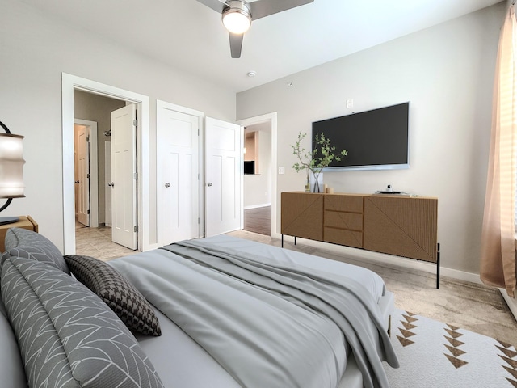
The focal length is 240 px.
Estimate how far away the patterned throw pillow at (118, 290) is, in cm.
75.3
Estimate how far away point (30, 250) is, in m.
0.931
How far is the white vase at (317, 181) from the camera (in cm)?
329.5
